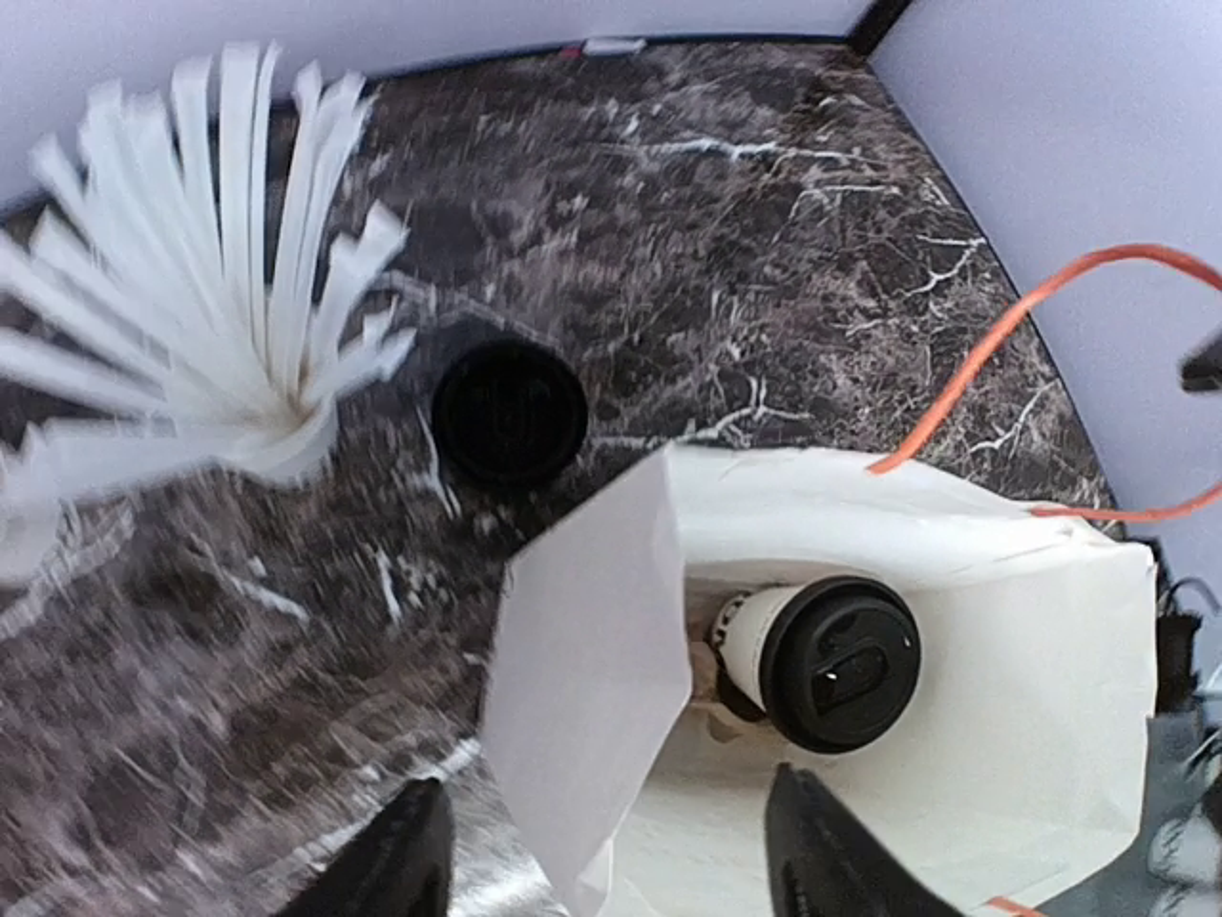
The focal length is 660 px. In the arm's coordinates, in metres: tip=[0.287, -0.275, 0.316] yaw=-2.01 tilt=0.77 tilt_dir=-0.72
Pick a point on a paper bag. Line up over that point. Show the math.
Paper bag: at (1003, 784)
Going straight down, the gripper lands at: (475, 706)
Offset right in the image ≈ 0.200 m
Offset up in the image ≈ -0.041 m
Image right, in the arm's axes = (cos(yaw), sin(yaw)) = (cos(-2.01), sin(-2.01)) = (-0.425, -0.905)
Image up, in the arm's axes = (-sin(yaw), cos(yaw)) = (0.905, -0.425)
Move = offset right · image right + offset up · image up = 0.200 · (-0.425, -0.905) + (-0.041) · (0.905, -0.425) = (-0.122, -0.164) m
Target = tip + move = (0.287, -0.275) + (-0.122, -0.164) = (0.165, -0.439) m
Distance to move = √((-0.122)² + (-0.164)²) = 0.204 m
Lined up before moving (within 0.02 m)? 0.204 ≥ 0.02, so no
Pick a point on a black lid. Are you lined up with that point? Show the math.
Black lid: at (510, 415)
Going straight down, the gripper lands at: (475, 706)
Offset right in the image ≈ 0.015 m
Offset up in the image ≈ 0.171 m
Image right, in the arm's axes = (cos(yaw), sin(yaw)) = (cos(-2.01), sin(-2.01)) = (-0.425, -0.905)
Image up, in the arm's axes = (-sin(yaw), cos(yaw)) = (0.905, -0.425)
Move = offset right · image right + offset up · image up = 0.015 · (-0.425, -0.905) + 0.171 · (0.905, -0.425) = (0.148, -0.086) m
Target = tip + move = (0.287, -0.275) + (0.148, -0.086) = (0.435, -0.361) m
Distance to move = √(0.148² + (-0.086)²) = 0.171 m
Lined up (within 0.02 m)? 0.171 ≥ 0.02, so no
